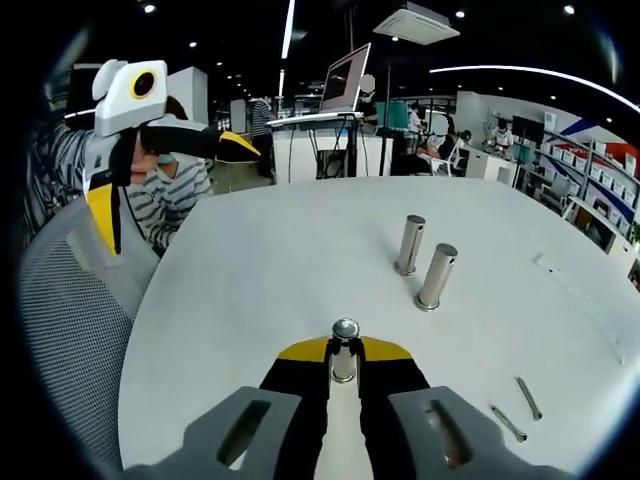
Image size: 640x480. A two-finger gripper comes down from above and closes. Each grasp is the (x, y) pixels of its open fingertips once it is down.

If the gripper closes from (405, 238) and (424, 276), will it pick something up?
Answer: No

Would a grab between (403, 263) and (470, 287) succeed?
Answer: Yes

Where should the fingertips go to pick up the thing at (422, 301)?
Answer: [[416, 269], [457, 286]]

